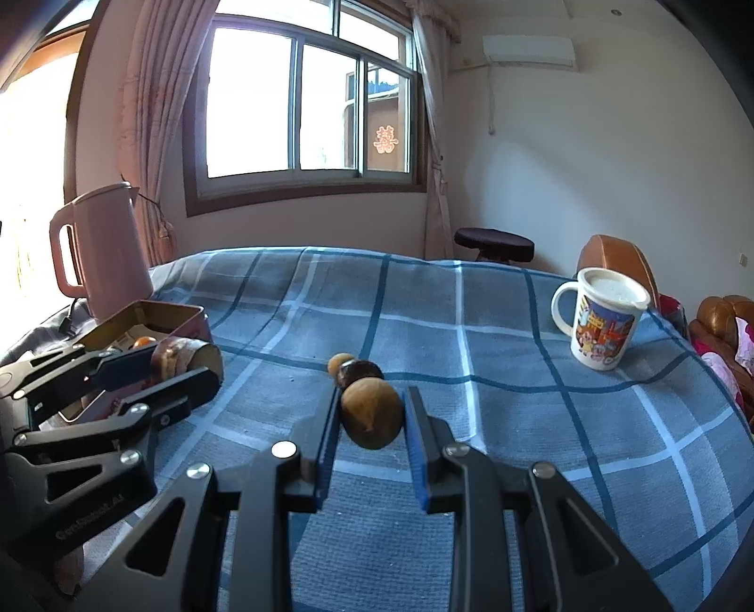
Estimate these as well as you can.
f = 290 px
need distance the brown round fruit located at x=352, y=370 to the cartoon mug located at x=611, y=302
A) 26.8 cm B) 12.5 cm C) 18.3 cm

A)

Teleop here, how wide is the round brownish-yellow fruit located at x=370, y=404 so I can set the jaws?
A) 2.5 cm B) 5.4 cm C) 11.6 cm

A)

